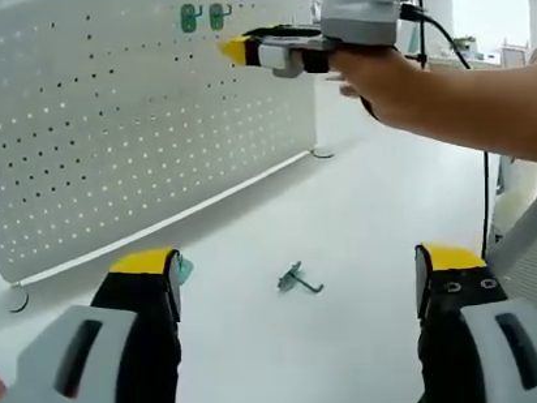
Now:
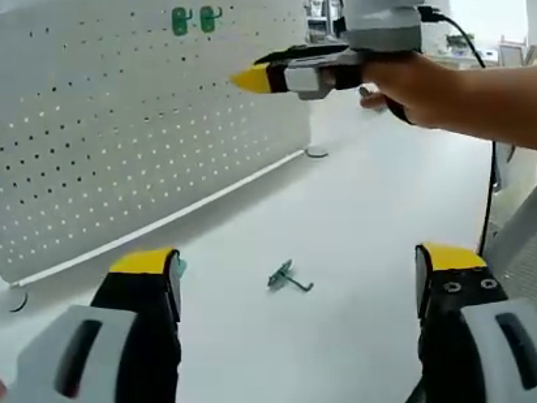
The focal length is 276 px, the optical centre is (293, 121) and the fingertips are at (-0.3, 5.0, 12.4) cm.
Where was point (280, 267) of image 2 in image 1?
[289, 269]
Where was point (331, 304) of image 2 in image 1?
[337, 306]
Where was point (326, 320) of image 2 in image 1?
[331, 322]
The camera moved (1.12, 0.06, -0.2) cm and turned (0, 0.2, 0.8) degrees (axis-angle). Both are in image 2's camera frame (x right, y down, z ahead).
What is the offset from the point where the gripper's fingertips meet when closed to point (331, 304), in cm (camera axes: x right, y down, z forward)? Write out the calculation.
Same point in image 1: (337, 306)
Lens distortion: too large to triangulate
Depth by eye ≈ 25.4 cm
Right of the camera ≈ 4.2 cm
Down from the camera ≈ 20.1 cm
From the fingertips = (right, down, depth) - fingertips = (4.2, 20.1, 25.4) - (-0.3, 5.0, 12.4) = (4.5, 15.1, 13.0) cm
Would closing now pinch that exact spot? no
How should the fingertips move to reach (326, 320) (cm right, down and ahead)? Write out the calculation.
Same point in image 1: (331, 322)
Lens distortion: too large to triangulate
Depth by eye ≈ 23.4 cm
Right of the camera ≈ 3.4 cm
Down from the camera ≈ 20.8 cm
From the fingertips = (right, down, depth) - fingertips = (3.4, 20.8, 23.4) - (-0.3, 5.0, 12.4) = (3.7, 15.8, 11.0) cm
Would closing now pinch that exact spot? no
